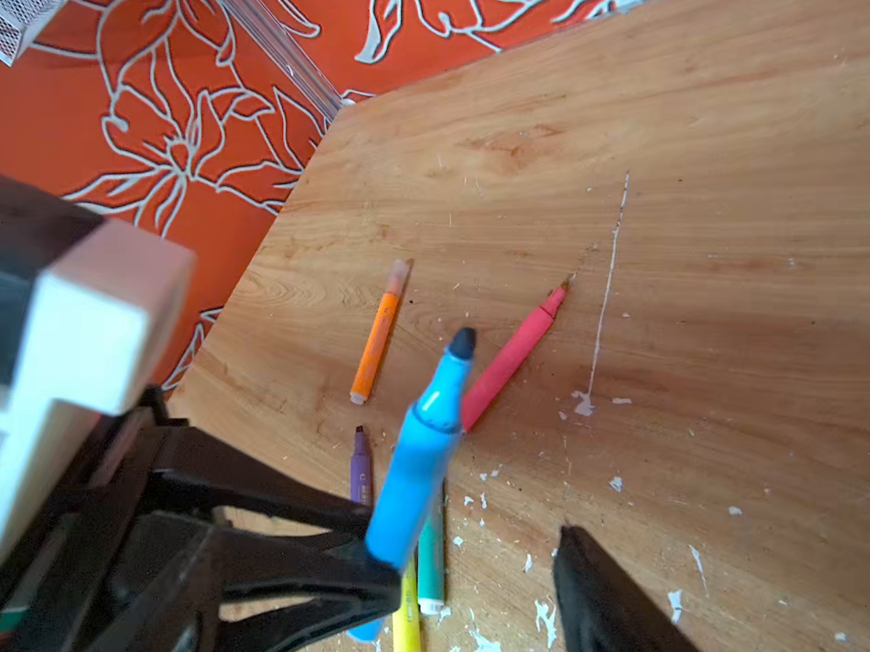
Toward the purple pen near (362, 472), the orange pen near (372, 357) must move in the image in this vertical direction: down.
If the purple pen near (362, 472) were picked up and set down at the pink pen near (515, 351), it would have traveled across the image to the right.
the depth move for the yellow pen near (408, 646) to reach the orange pen near (372, 357), relative to the camera, is farther
The green plastic pen near (439, 596) is out of line with the gripper, and to fix that it must be moved in the image to the left.
the green plastic pen near (439, 596) is the destination; in depth from the camera, the orange pen near (372, 357) goes closer
Sliding the pink pen near (515, 351) over to the purple pen near (362, 472) would move it in the image in this vertical direction: down.
